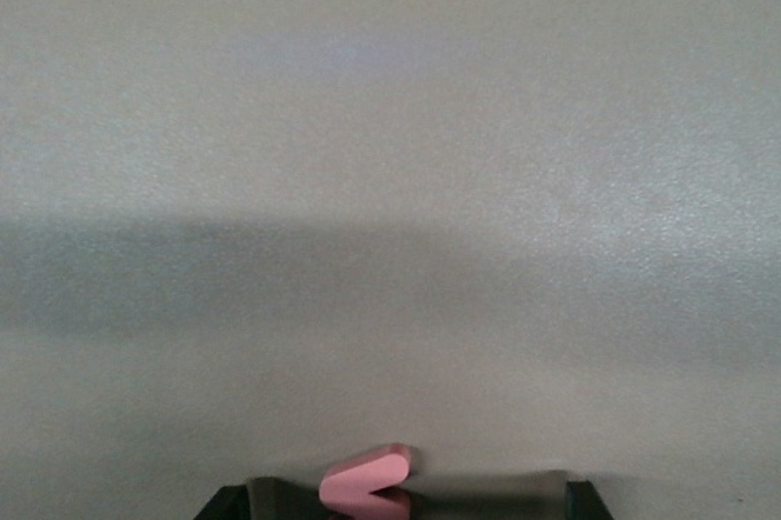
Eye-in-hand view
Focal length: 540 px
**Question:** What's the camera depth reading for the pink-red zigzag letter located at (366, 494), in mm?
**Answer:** 143 mm.

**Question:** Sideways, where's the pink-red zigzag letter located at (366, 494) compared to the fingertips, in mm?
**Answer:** Left: 10 mm.

